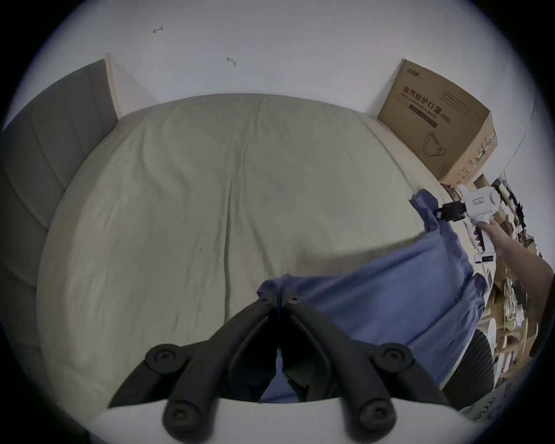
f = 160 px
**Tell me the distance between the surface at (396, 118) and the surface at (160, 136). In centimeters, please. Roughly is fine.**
It comes to 115 cm.

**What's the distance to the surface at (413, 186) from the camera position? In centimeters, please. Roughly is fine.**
Approximately 40 cm.

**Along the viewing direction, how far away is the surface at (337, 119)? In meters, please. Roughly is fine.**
It's 0.55 m away.

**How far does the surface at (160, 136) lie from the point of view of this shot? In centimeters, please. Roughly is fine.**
The depth is 33 cm.

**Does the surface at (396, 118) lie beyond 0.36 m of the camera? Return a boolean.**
true

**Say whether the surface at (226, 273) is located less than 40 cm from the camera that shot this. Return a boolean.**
true

